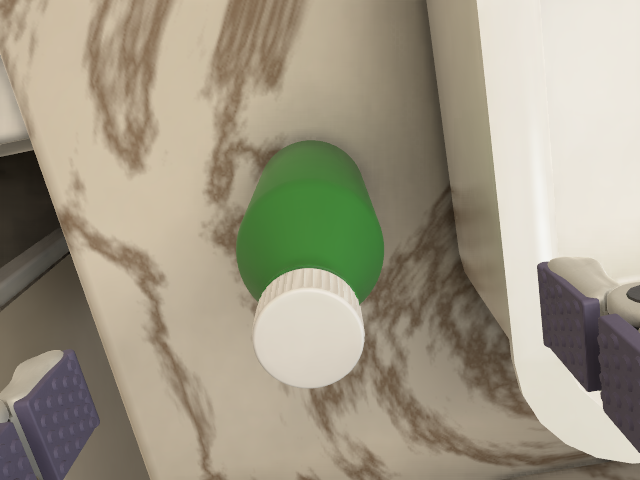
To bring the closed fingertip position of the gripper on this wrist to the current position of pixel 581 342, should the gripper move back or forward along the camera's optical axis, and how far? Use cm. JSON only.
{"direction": "back", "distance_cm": 2.5}

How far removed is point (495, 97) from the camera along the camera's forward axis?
191mm

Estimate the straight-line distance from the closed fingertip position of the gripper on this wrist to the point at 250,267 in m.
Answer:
0.07

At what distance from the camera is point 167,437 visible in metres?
0.39

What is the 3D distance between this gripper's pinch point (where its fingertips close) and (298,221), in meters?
0.07

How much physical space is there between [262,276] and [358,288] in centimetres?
3.4

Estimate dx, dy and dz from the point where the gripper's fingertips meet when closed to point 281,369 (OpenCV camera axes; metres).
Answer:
(-0.008, 0.010, 0.018)

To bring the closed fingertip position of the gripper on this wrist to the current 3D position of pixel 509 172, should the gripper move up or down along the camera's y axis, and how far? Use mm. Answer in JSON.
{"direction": "up", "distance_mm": 50}

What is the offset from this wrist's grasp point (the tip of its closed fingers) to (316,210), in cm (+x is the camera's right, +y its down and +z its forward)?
(0.1, -3.7, 6.1)

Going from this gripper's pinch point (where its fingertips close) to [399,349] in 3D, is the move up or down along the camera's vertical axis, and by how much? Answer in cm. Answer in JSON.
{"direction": "down", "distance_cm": 4.3}

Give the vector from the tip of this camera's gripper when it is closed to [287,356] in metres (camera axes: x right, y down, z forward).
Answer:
(-0.007, 0.006, 0.017)

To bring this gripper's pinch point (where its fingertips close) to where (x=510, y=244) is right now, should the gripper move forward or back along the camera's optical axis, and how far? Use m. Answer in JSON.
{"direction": "forward", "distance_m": 0.060}

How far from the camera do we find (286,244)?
0.20m

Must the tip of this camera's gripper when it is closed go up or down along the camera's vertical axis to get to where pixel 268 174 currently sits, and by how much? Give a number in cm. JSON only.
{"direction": "up", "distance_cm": 5.7}

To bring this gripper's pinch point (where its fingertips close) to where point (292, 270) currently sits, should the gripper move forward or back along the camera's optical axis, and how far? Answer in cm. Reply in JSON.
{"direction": "forward", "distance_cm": 2.8}

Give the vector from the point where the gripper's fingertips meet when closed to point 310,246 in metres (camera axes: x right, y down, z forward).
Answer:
(0.000, -0.024, 0.046)

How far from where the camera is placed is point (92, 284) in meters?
0.35

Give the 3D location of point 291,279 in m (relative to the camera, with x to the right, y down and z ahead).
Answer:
(-0.008, 0.011, 0.167)

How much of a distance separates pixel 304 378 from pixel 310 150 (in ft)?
0.48
